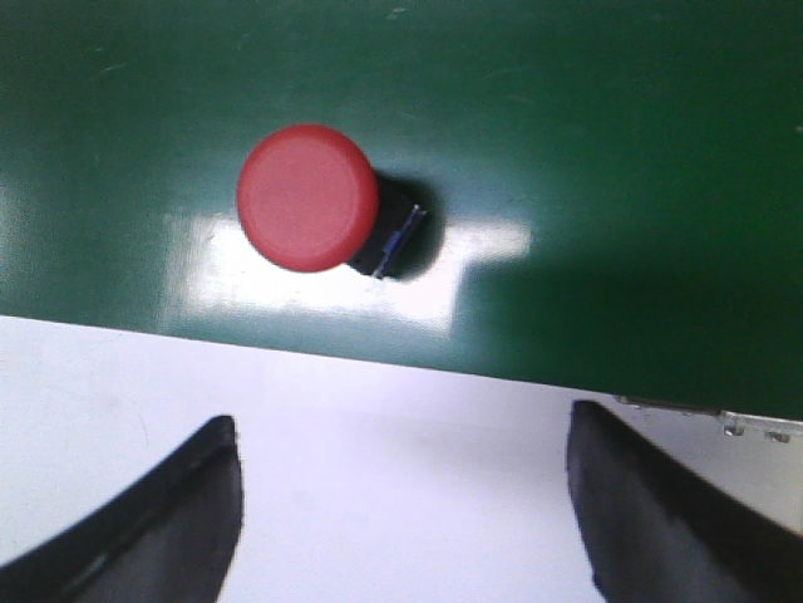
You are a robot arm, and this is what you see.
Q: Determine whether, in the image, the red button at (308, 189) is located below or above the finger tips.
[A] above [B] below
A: [A]
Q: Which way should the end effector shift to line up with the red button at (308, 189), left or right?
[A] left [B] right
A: [A]
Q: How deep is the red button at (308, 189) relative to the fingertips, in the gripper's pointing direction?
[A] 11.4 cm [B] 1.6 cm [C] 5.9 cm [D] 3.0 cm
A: [C]
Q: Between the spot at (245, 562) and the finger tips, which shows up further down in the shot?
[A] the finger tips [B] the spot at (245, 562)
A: [B]
